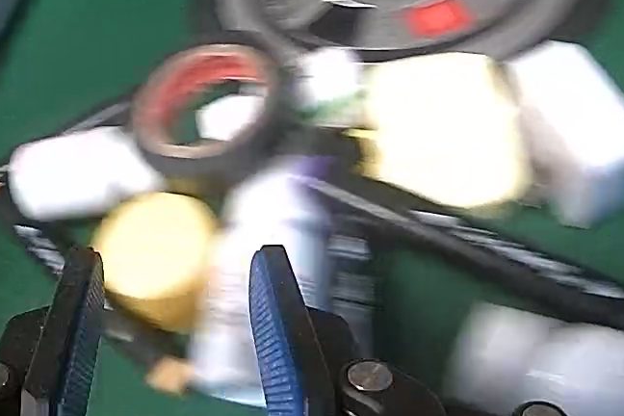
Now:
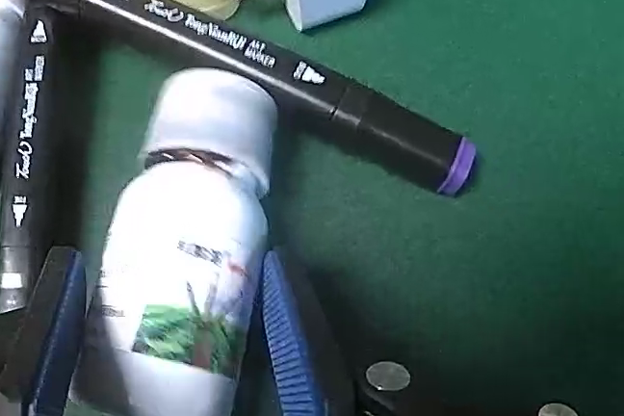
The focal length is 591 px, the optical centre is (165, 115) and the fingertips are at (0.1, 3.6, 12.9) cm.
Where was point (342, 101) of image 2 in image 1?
out of view
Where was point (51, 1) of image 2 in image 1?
[354, 216]
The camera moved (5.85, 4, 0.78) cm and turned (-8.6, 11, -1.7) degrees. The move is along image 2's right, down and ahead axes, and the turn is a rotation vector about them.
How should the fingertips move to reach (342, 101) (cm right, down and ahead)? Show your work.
In image 1: out of view, so can't triangulate
Depth by eye ≈ 13.9 cm
Right of the camera = (x - centre x) × depth / focal length = (342 - 165) × 13.9 / 591 = 4.2 cm
Down from the camera = (y - centre y) × depth / focal length = (101 - 115) × 13.9 / 591 = -0.3 cm
From the fingertips = (right, down, depth) - fingertips = (4.2, -0.3, 13.9) - (0.1, 3.6, 12.9) = (4.1, -3.9, 1.0) cm
Is that point where the fingertips would close? no
